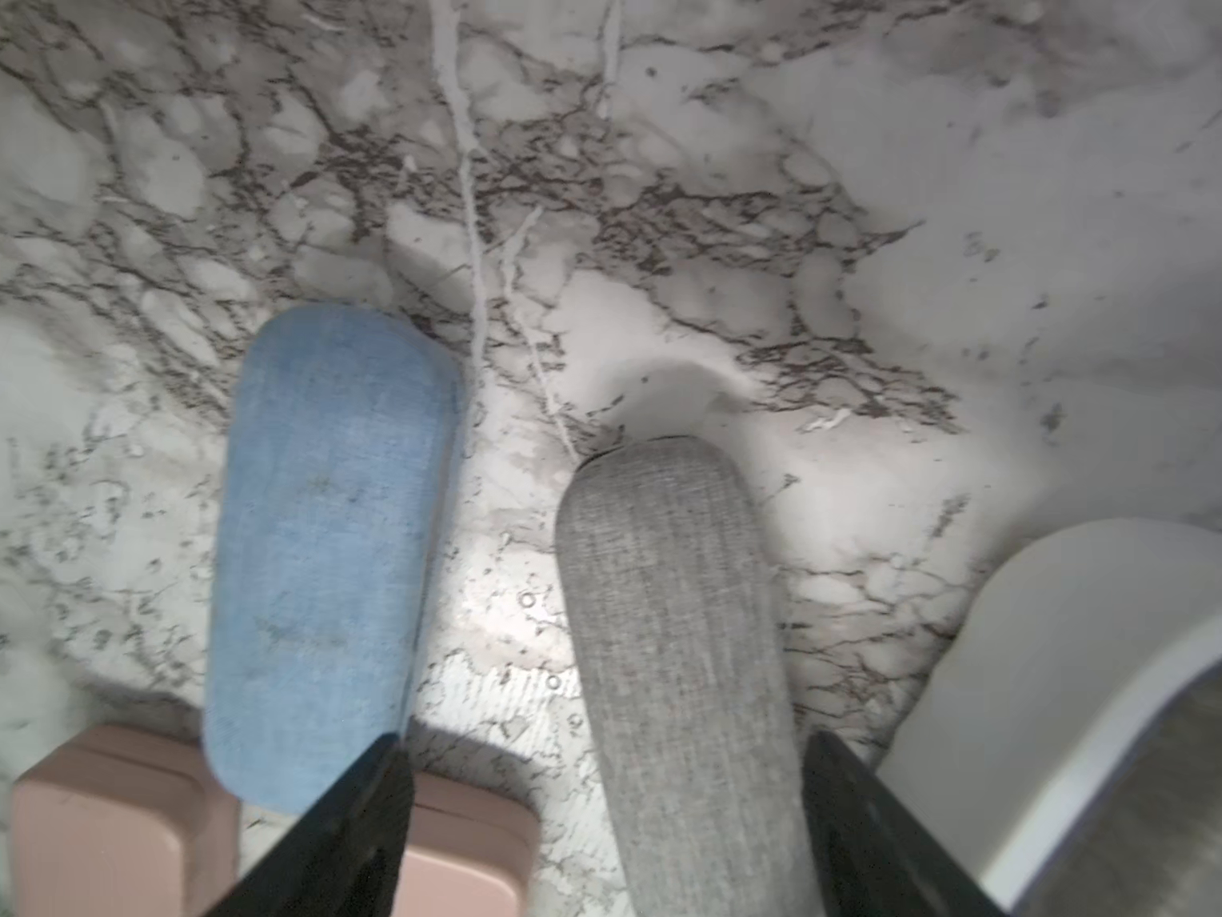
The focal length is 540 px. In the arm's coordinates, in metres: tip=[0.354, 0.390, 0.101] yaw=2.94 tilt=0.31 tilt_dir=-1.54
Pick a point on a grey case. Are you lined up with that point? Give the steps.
Grey case: pixel (676, 649)
Where the gripper would land: (627, 625)
Error right in the image: about 0.013 m
Error up in the image: about -0.005 m
Image right, in the arm's axes = (cos(yaw), sin(yaw)) = (cos(2.94), sin(2.94)) = (-0.980, 0.200)
Image up, in the arm's axes = (-sin(yaw), cos(yaw)) = (-0.200, -0.980)
Move = error right * image right + error up * image up = 0.013 * (-0.980, 0.200) + (-0.005) * (-0.200, -0.980) = (-0.012, 0.007) m
Target = tip + move = (0.354, 0.390) + (-0.012, 0.007) = (0.342, 0.397) m
Distance to move = sqrt((-0.012)^2 + 0.007^2) = 0.014 m
Lined up (within 0.02 m)? 0.014 < 0.02, so yes
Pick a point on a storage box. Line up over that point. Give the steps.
Storage box: pixel (1063, 633)
Where the gripper would land: (627, 625)
Error right in the image: about 0.104 m
Error up in the image: about 0.009 m
Image right, in the arm's axes = (cos(yaw), sin(yaw)) = (cos(2.94), sin(2.94)) = (-0.980, 0.200)
Image up, in the arm's axes = (-sin(yaw), cos(yaw)) = (-0.200, -0.980)
Move = error right * image right + error up * image up = 0.104 * (-0.980, 0.200) + 0.009 * (-0.200, -0.980) = (-0.104, 0.012) m
Target = tip + move = (0.354, 0.390) + (-0.104, 0.012) = (0.250, 0.402) m
Distance to move = sqrt((-0.104)^2 + 0.012^2) = 0.105 m
Lined up before moving (within 0.02 m)? 0.105 >= 0.02, so no
